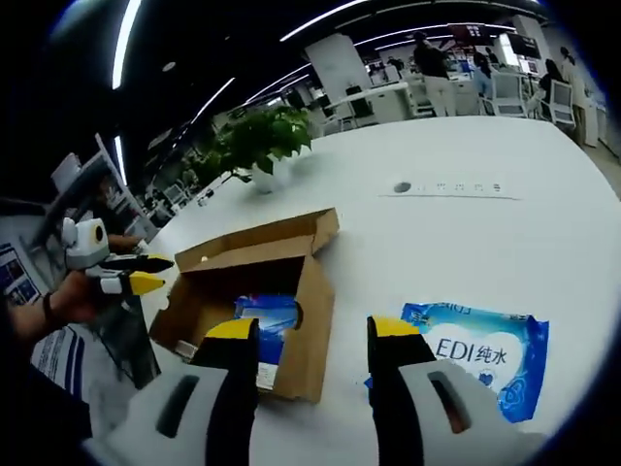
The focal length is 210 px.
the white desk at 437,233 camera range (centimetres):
27.6
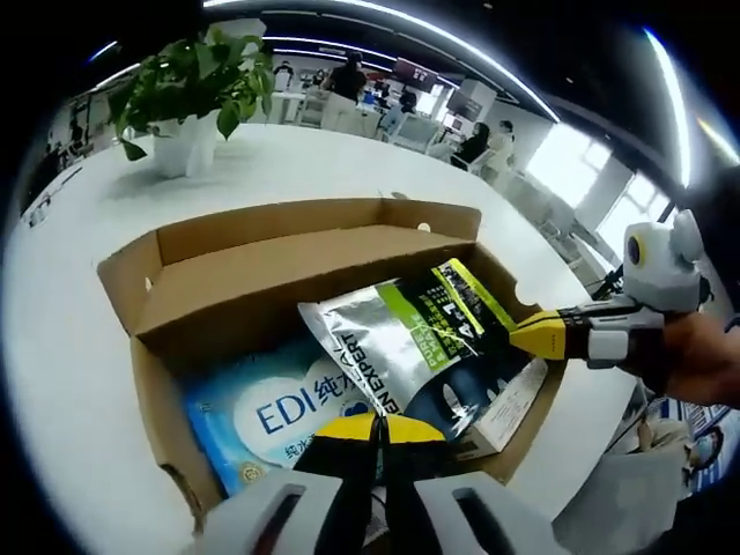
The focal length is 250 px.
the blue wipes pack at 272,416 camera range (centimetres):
12.6
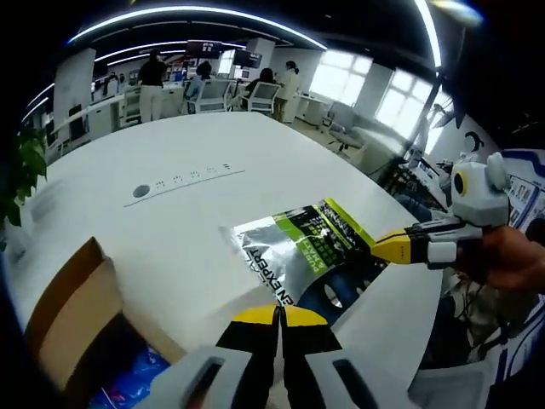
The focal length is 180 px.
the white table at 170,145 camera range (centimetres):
43.9
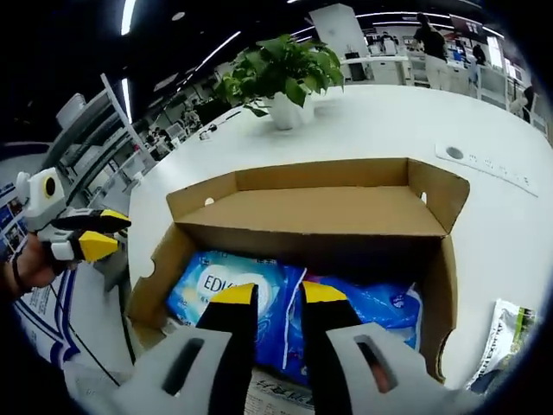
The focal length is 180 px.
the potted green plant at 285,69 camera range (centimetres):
36.2
